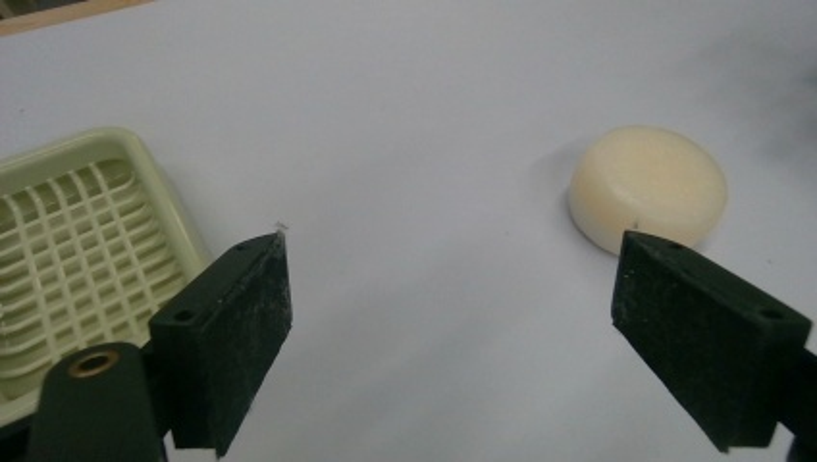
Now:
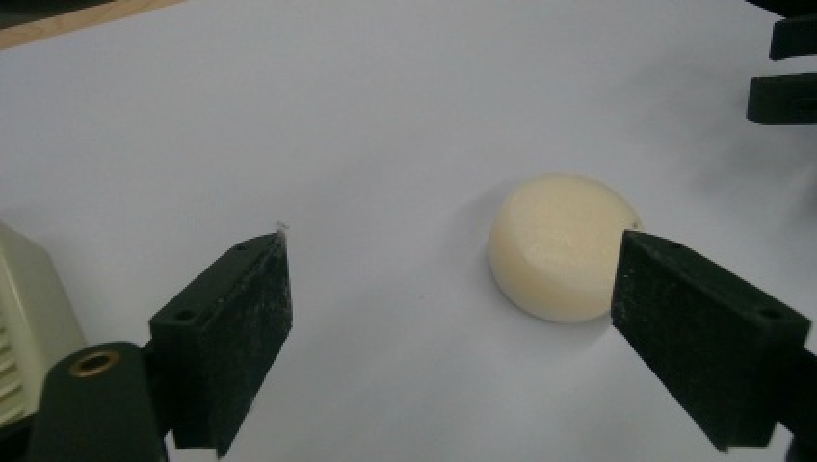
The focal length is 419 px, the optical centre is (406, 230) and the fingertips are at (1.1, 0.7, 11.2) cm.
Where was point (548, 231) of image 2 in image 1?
[630, 176]
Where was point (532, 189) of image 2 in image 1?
[615, 139]
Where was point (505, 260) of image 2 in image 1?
[587, 203]
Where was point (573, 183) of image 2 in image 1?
[654, 135]
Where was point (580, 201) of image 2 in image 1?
[663, 149]
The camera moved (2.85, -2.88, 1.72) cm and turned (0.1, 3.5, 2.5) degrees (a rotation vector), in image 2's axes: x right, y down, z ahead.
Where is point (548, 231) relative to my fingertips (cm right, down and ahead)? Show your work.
Match in image 1: (630, 176)
Lens distortion: small
Without the rotation = (630, 176) rotated by (-0.1, -3.5, -2.5) degrees = (596, 169)
Parallax in y = 169 - 231 = -62 px
Pixels from centre = 169 - 230 = -61 px
Depth = (focal length * move down - pixels from centre * move ahead) / parallax = (419 * (-2.88) - (-61) * 1.72) / (-62) = (-1206.72 - (-104.92)) / (-62) = -1101.8 / (-62) = 17.8 cm
Right of the camera = (x - centre x) * depth / focal length = (548 - 406) * 17.8 / 419 = 6.0 cm
Down from the camera = (y - centre y) * depth / focal length = (231 - 230) * 17.8 / 419 = 0.0 cm
Offset = (right, down, depth) - fingertips = (6.0, 0.0, 17.8) - (1.1, 0.7, 11.2) = (4.9, -0.7, 6.6) cm
Between the fingers? no
